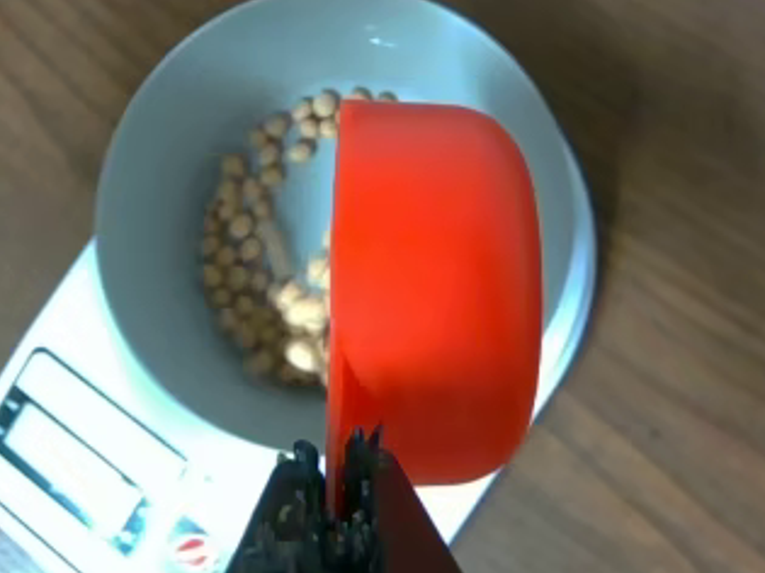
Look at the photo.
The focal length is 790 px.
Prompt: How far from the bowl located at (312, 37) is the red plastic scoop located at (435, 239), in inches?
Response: approximately 4.9 inches

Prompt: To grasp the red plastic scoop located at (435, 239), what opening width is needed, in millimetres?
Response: approximately 30 millimetres

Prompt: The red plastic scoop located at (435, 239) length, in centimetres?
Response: approximately 5.6 centimetres

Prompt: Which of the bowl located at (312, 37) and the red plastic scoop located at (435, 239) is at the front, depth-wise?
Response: the red plastic scoop

